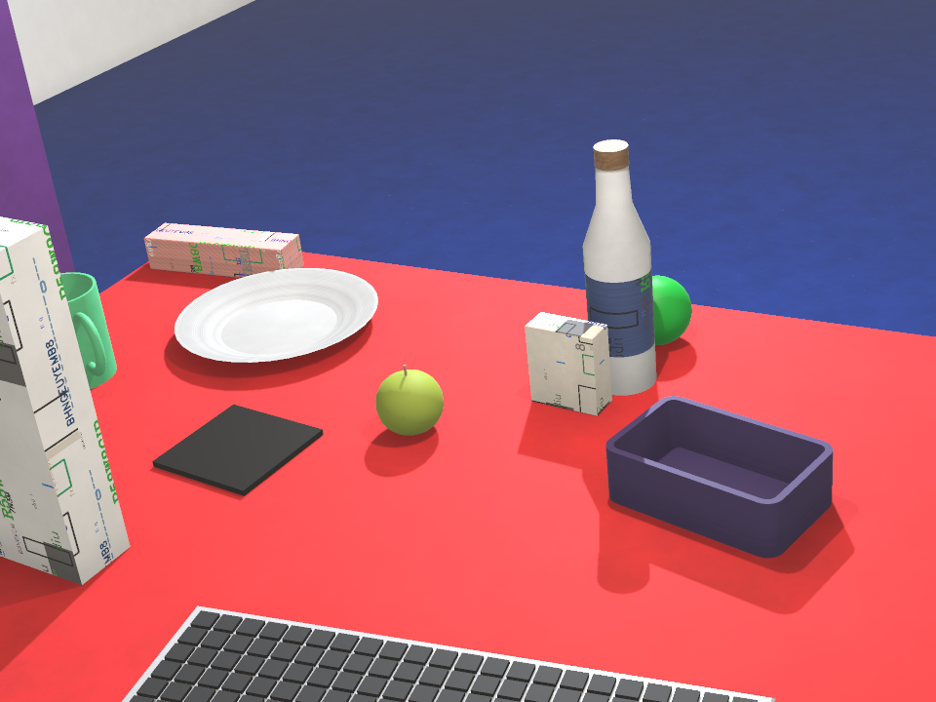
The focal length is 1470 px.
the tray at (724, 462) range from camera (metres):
1.23
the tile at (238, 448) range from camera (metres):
1.32
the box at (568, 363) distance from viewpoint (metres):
1.31
